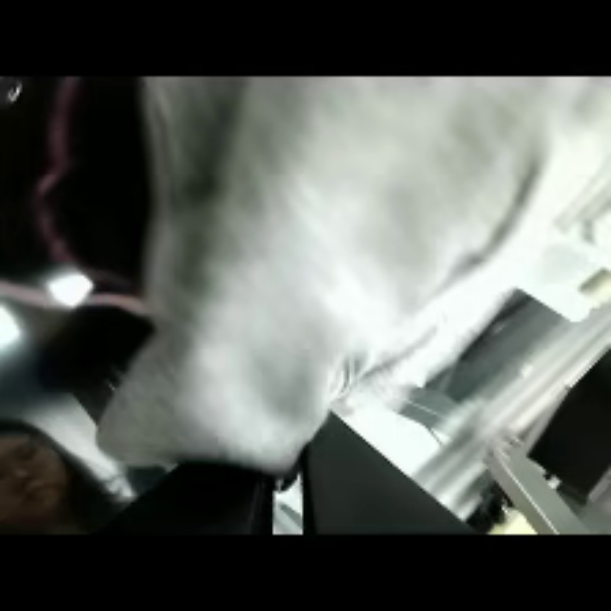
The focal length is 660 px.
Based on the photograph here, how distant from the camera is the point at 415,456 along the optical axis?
0.416 metres

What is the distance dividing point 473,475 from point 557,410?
166 mm

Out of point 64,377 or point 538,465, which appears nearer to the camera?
point 64,377

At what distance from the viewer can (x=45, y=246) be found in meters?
0.147

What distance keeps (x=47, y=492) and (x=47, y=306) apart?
7.0 centimetres

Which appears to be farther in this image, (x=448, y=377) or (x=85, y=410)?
(x=448, y=377)

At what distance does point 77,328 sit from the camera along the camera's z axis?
6.62 inches

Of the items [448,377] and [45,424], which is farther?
[448,377]

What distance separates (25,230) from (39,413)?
0.057m

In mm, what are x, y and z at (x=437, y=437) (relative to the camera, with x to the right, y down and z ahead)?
(99, 79, 425)

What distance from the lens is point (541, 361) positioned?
581 millimetres

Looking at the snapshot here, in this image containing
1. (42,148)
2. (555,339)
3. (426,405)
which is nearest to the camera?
(42,148)

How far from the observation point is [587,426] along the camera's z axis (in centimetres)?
60.6

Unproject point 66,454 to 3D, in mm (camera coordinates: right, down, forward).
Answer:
(-64, 41, 194)

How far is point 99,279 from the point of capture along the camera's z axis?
0.163 metres

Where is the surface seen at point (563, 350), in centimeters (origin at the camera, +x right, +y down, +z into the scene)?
(25.4, 3.2, 59.7)

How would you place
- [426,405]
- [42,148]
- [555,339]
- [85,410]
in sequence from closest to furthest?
[42,148] → [85,410] → [426,405] → [555,339]

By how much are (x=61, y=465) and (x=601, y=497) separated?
0.594m

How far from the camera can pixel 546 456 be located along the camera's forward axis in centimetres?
65.0

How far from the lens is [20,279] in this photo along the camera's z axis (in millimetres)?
148

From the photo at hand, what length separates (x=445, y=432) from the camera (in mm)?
433

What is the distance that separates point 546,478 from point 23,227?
63.6 centimetres

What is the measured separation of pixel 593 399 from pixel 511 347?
202 millimetres
